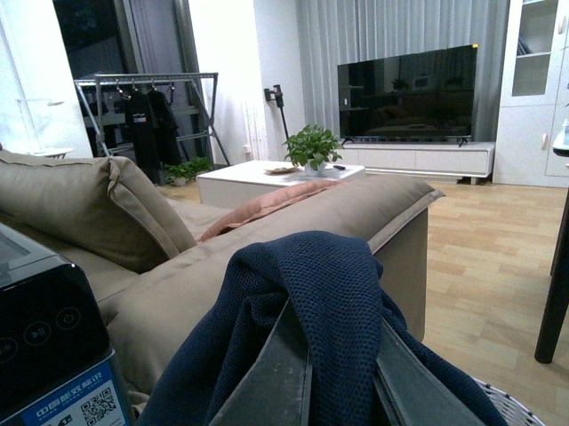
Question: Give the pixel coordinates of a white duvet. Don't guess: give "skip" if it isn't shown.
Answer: skip

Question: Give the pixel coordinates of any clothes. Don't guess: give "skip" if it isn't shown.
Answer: (328, 293)

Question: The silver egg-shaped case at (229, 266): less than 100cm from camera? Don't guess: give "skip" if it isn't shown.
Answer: skip

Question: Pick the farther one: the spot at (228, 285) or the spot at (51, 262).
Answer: spot at (51, 262)

